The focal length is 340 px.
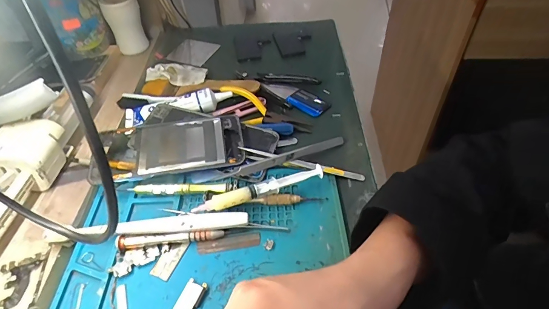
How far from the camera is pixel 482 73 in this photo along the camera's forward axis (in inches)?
30.61

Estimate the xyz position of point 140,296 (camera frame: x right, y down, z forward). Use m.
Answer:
(-0.111, 0.117, 0.283)

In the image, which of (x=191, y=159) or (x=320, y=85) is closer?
(x=191, y=159)

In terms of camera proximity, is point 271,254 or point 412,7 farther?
point 412,7

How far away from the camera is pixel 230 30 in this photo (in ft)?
1.854

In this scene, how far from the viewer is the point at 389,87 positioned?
1199 mm

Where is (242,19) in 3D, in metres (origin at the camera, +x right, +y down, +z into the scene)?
(-0.213, -0.901, 2.289)

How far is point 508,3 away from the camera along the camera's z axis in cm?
63.0

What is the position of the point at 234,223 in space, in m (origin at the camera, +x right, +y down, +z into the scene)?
(-0.036, 0.063, 0.312)

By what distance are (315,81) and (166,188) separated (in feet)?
0.792

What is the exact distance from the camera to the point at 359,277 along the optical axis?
208 mm

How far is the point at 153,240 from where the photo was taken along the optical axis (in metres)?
0.308

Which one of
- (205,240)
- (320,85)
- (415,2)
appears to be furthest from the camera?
(415,2)

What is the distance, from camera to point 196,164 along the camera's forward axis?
1.177 ft

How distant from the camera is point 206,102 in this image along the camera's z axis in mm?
424

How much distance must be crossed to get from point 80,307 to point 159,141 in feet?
0.571

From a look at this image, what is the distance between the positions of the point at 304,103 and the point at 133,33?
30.4 cm

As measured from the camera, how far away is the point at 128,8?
51.3 cm

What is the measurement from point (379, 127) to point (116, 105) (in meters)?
1.223

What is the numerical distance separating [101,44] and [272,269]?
442mm

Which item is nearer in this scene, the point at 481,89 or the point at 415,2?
the point at 415,2

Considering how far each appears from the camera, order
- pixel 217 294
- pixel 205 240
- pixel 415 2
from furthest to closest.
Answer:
1. pixel 415 2
2. pixel 205 240
3. pixel 217 294

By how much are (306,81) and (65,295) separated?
35.6 cm
